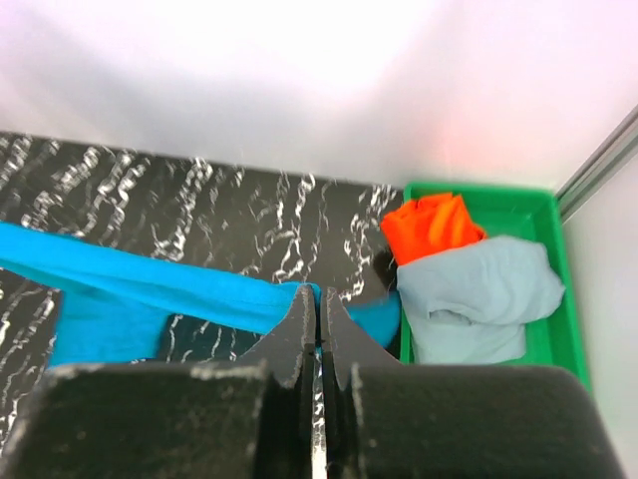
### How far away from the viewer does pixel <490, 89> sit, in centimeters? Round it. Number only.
49

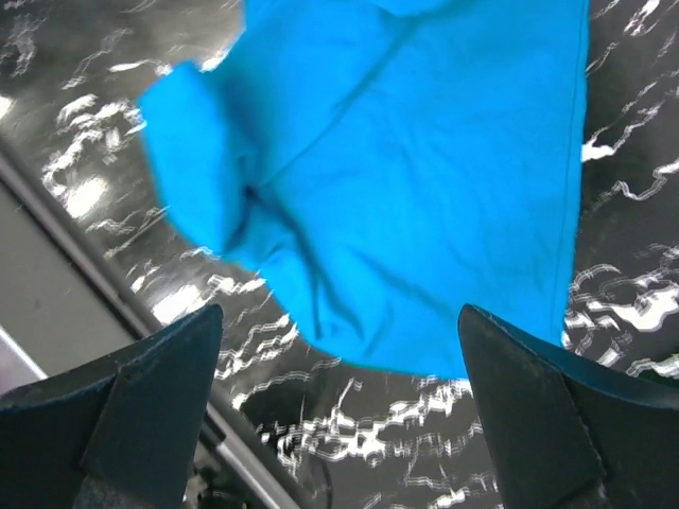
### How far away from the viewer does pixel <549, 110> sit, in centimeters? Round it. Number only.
26

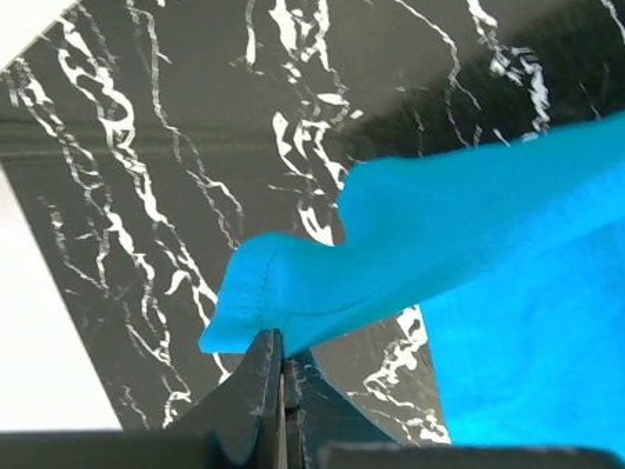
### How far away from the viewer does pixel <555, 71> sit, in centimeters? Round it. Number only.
25

